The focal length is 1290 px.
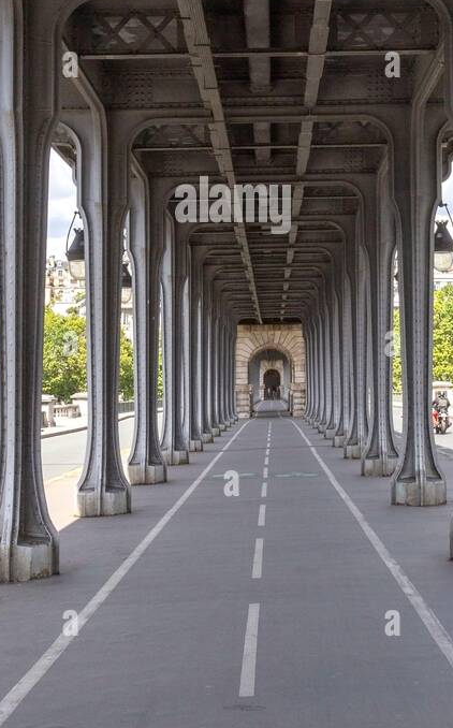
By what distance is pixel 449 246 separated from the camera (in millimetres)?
23896

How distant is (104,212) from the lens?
937 inches

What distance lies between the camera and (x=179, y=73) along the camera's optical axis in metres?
24.3

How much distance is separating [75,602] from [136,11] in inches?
407

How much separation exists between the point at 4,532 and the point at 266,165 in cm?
1828

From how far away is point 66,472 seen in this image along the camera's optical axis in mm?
36626

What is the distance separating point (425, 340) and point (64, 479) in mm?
13040

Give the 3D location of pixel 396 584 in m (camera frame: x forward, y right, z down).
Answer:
(14.94, 1.94, 2.50)

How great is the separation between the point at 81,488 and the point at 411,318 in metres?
6.97

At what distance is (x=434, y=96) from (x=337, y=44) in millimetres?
3082

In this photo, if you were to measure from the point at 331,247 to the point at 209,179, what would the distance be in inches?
673

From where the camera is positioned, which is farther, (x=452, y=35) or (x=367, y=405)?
(x=367, y=405)

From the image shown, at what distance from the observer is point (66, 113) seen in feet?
80.1

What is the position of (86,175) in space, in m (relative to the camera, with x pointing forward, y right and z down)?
(24.98, -2.73, -3.67)

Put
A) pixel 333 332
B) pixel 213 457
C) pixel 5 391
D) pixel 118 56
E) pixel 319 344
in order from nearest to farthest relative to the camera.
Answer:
pixel 5 391 < pixel 118 56 < pixel 213 457 < pixel 333 332 < pixel 319 344

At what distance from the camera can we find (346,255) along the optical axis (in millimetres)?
45068

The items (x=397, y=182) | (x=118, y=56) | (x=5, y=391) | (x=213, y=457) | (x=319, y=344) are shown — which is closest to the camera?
(x=5, y=391)

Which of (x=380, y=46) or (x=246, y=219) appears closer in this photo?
(x=380, y=46)

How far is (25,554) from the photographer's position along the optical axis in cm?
1612

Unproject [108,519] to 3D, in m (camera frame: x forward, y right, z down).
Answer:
(23.48, -2.11, 2.76)

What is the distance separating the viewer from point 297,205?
3810cm

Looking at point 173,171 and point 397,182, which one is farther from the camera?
point 173,171

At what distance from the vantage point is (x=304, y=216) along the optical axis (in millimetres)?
41918
